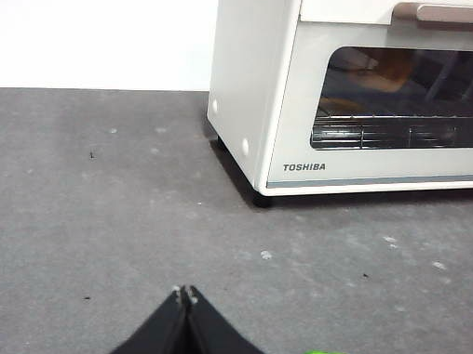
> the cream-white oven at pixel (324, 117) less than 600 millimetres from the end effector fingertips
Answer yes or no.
yes
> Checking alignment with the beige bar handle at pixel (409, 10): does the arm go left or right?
right
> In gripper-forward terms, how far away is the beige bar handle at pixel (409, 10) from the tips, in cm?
23.6 centimetres
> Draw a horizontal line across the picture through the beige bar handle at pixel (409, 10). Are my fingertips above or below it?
below
